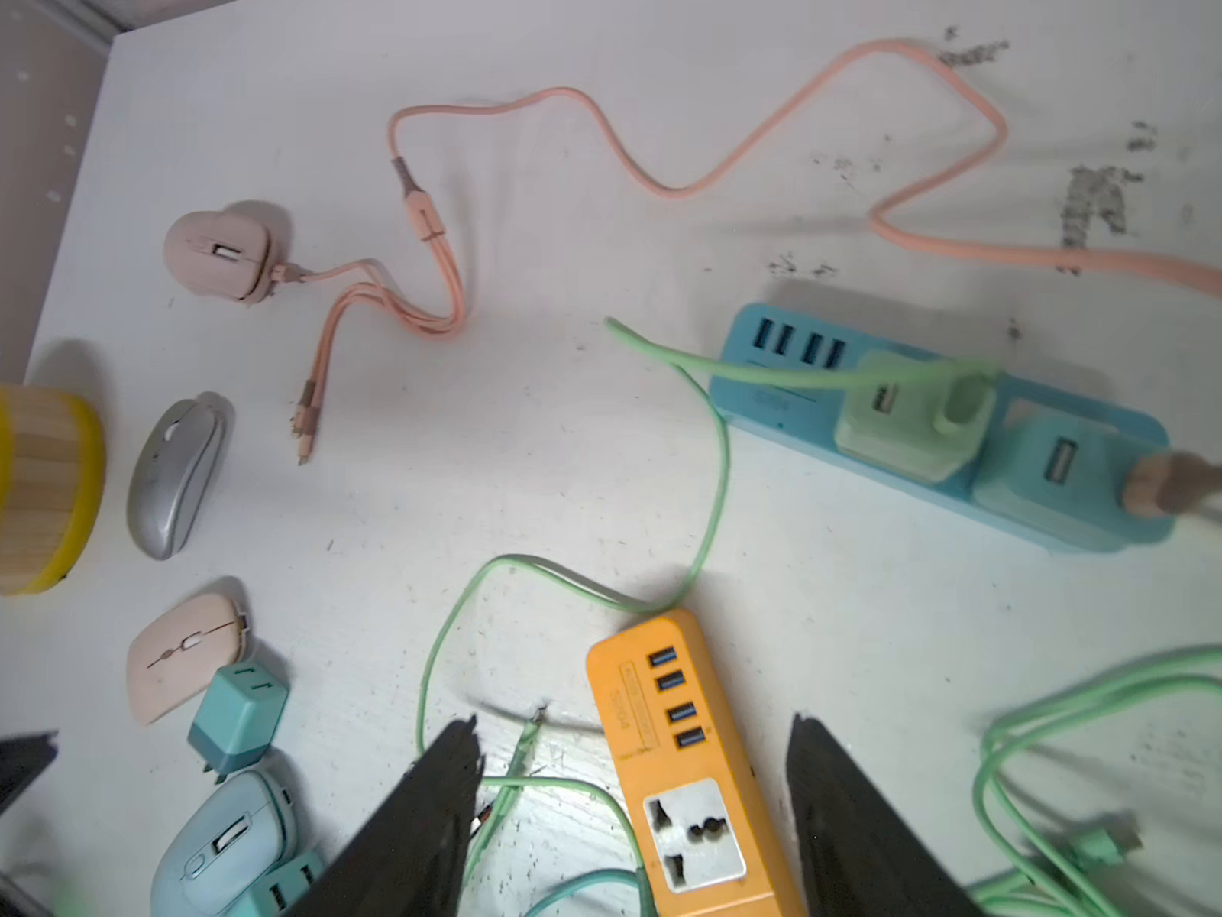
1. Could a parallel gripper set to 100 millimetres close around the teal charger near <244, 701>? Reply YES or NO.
YES
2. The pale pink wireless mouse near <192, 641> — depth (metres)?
That's 0.333 metres.
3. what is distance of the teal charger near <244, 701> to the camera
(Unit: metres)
I'd say 0.306 metres.
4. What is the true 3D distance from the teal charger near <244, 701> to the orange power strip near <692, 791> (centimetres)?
About 27.4 centimetres.
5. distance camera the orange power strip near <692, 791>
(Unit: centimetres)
I'd say 21.0 centimetres.
